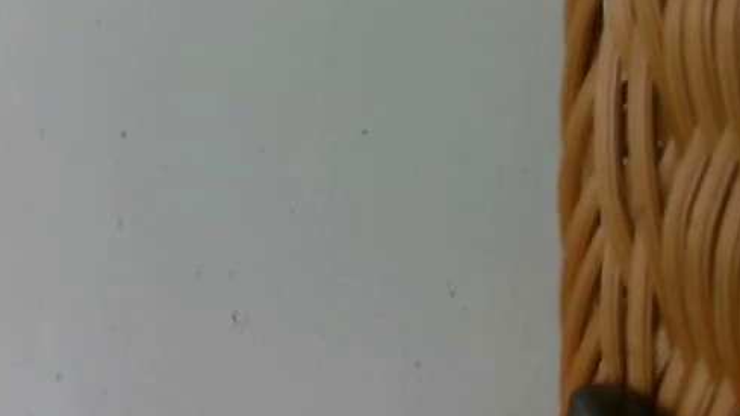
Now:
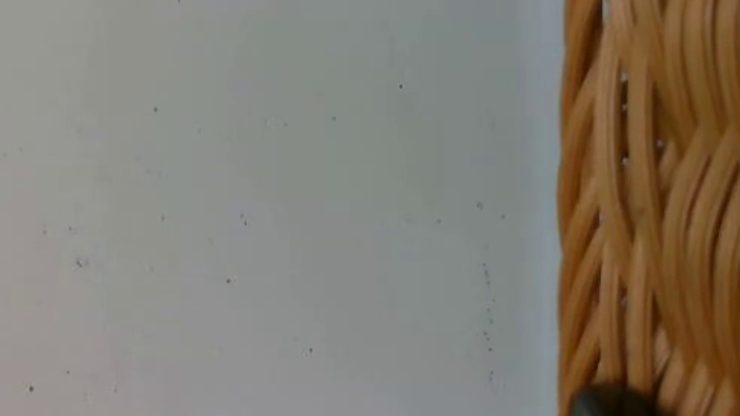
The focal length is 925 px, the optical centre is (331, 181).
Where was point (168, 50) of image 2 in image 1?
[407, 52]
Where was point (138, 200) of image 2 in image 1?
[338, 245]
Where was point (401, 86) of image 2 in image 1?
hidden
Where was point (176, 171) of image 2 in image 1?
[391, 214]
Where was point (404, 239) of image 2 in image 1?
hidden
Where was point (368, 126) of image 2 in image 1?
hidden
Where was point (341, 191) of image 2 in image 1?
hidden
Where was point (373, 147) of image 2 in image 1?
hidden
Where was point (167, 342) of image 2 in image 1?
out of view
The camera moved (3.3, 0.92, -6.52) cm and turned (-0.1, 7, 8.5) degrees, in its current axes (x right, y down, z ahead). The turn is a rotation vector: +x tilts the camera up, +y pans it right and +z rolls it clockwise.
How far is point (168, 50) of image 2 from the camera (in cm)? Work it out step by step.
In image 1: (407, 52)
Lens distortion: small
With the camera's turn undone = (407, 52) rotated by (0.1, -7, -8.5) degrees = (274, 49)
Parallax in x = 274 - 168 = 106 px
Pixels from centre = 274 - 331 = -57 px
Depth = (focal length * move right - pixels from centre * move ahead) / parallax = (925 * 3.3 - (-57) * (-6.52)) / 106 = (3052.5 - 371.64) / 106 = 2680.86 / 106 = 25.3 cm
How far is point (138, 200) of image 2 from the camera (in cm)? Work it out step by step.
In image 1: (338, 245)
Lens distortion: small
With the camera's turn undone = (338, 245) rotated by (0.1, -7, -8.5) degrees = (234, 250)
Parallax in x = 234 - 138 = 96 px
Pixels from centre = 234 - 331 = -97 px
Depth = (focal length * move right - pixels from centre * move ahead) / parallax = (925 * 3.3 - (-97) * (-6.52)) / 96 = (3052.5 - 632.44) / 96 = 2420.06 / 96 = 25.2 cm
